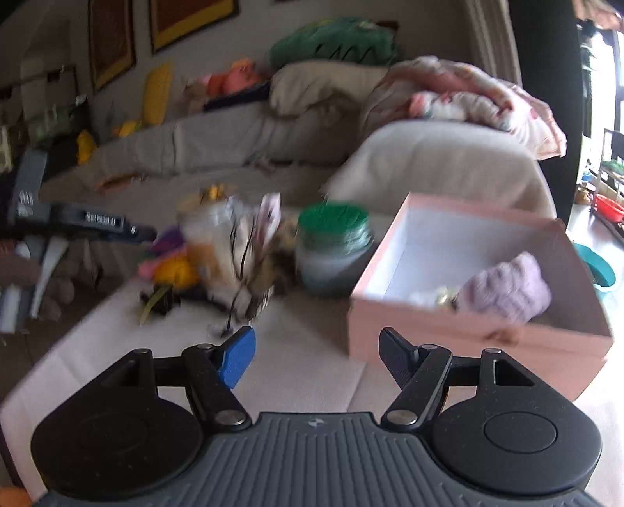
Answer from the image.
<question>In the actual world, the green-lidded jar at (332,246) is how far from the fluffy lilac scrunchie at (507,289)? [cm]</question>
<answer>14.9</answer>
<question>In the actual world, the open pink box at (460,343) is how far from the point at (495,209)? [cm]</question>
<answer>19.6</answer>
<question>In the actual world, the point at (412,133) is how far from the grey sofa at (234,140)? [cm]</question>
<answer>97.3</answer>
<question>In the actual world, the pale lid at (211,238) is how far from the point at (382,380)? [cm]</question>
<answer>20.9</answer>
